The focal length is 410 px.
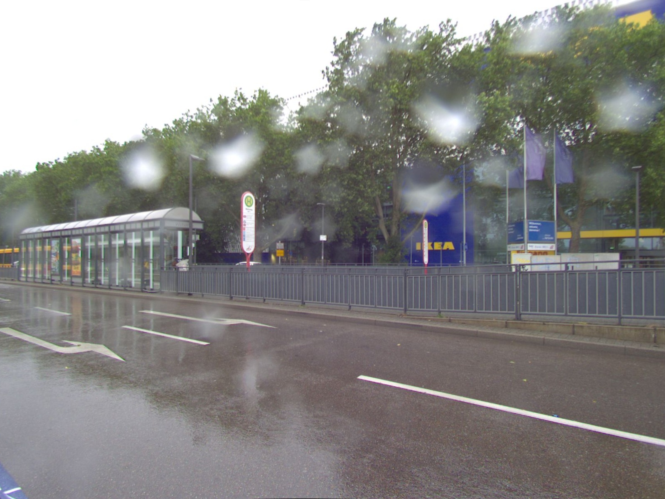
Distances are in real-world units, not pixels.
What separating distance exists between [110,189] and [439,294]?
54214mm

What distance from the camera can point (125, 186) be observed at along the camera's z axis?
51660 millimetres

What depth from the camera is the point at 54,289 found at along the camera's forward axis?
19003 millimetres

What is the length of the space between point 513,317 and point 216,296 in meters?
8.27

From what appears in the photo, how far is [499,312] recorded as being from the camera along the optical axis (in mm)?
7577

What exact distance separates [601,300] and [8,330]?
11008 millimetres

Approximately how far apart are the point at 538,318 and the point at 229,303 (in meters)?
7.61

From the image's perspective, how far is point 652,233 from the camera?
45.1m

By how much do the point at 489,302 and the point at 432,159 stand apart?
890 inches

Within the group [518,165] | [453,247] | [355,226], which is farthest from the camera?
[453,247]

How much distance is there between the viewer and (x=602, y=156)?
3192cm

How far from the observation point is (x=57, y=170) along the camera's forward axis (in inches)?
2450

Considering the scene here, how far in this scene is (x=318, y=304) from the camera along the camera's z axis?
10.2 meters

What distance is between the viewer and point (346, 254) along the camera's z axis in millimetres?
60010

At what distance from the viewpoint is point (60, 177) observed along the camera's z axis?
193ft

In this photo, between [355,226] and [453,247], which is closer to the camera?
[355,226]

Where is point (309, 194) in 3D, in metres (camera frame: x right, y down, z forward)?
(-2.40, -5.33, 41.31)

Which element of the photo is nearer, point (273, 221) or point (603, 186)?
point (603, 186)

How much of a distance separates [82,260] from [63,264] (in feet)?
9.08

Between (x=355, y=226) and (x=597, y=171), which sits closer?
(x=597, y=171)

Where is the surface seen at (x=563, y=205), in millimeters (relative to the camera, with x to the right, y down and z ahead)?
(19852, -3719, 36993)

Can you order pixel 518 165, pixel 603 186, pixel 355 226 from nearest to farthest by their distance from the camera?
1. pixel 603 186
2. pixel 518 165
3. pixel 355 226

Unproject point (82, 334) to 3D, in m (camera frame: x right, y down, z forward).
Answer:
(-11.62, 3.82, 18.63)
